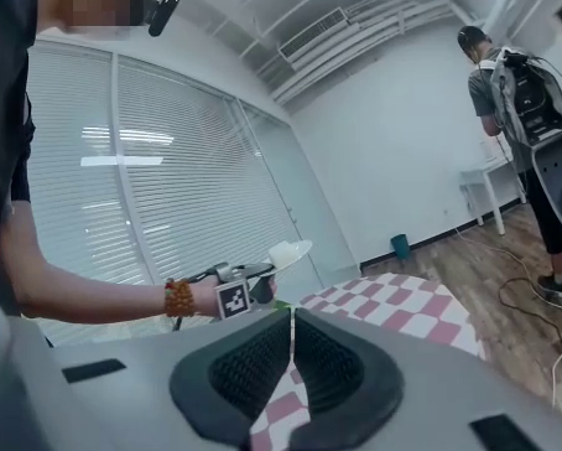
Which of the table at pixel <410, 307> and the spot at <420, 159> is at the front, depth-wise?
the table at pixel <410, 307>
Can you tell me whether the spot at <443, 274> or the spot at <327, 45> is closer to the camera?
the spot at <443, 274>
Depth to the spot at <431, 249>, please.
about 1.92 m
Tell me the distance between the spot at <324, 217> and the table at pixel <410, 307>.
about 1.74 m
